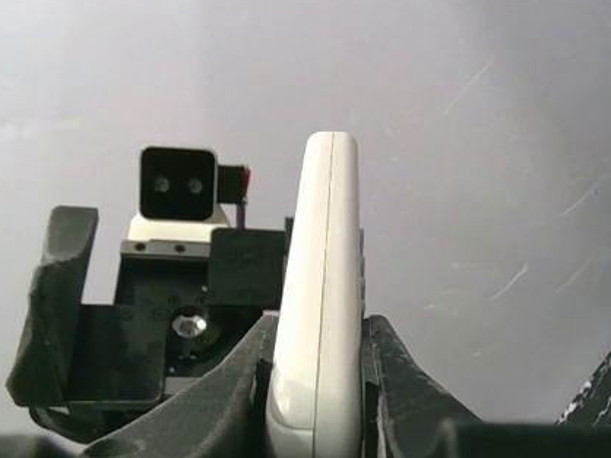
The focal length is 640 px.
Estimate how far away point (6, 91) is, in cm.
69.0
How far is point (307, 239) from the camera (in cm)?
14.9
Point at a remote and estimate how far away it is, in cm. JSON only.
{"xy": [316, 337], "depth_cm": 12.1}
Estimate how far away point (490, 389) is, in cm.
78.4
